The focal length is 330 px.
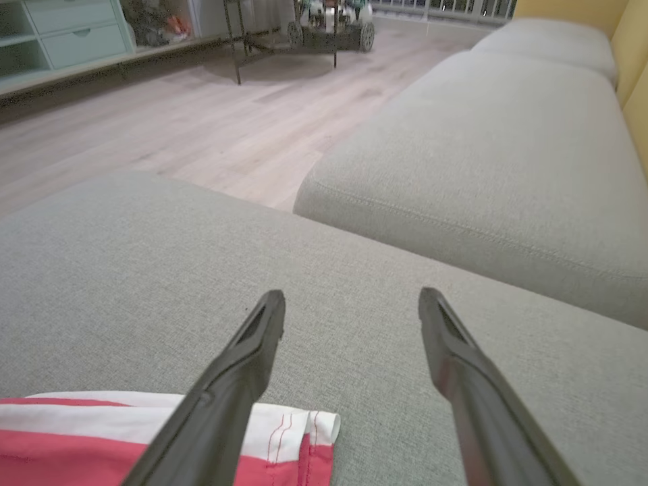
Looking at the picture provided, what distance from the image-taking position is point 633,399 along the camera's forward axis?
0.765ft

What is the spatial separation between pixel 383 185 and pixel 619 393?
1.224 ft

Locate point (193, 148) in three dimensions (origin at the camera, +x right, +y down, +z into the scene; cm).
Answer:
(-54.0, -39.3, 143.1)

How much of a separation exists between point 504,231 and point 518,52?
1.19 metres

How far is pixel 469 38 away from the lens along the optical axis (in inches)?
122.56

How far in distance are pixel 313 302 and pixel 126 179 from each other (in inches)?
15.03

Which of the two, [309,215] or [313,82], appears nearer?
[309,215]

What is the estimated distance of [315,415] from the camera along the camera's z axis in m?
0.22

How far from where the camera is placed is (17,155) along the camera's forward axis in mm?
1407

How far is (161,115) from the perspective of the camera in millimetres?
1713

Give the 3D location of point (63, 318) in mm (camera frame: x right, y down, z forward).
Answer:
(-225, 65, 300)

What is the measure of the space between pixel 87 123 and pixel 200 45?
1.58m

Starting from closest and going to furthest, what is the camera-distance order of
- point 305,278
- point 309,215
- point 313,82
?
1. point 305,278
2. point 309,215
3. point 313,82

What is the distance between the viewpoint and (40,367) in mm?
264

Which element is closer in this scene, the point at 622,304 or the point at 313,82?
the point at 622,304

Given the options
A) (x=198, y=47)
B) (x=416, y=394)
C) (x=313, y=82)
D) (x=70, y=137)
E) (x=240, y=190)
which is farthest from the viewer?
(x=198, y=47)

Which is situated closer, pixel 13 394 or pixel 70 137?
pixel 13 394

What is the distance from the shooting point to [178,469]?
6.3 centimetres

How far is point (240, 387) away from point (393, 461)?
171mm

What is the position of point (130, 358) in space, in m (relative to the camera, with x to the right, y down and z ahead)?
(-0.149, 0.090, 0.267)

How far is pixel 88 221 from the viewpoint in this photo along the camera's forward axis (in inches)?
16.47

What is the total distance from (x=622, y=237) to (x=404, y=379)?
1.339ft

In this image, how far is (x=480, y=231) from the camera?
45.0cm
